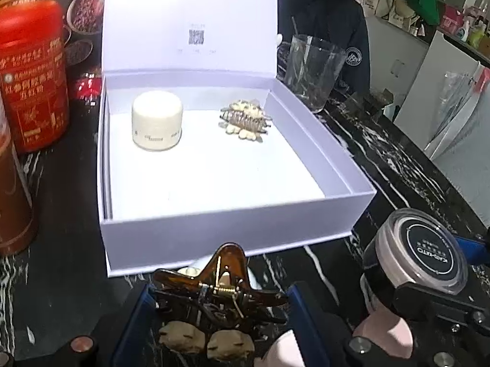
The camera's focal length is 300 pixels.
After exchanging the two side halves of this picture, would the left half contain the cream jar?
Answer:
No
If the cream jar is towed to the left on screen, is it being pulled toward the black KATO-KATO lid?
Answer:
No
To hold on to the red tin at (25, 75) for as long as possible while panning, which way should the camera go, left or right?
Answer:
Left
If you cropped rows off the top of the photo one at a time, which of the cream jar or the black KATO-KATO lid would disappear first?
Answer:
The cream jar
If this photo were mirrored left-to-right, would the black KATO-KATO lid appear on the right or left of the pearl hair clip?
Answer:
Left
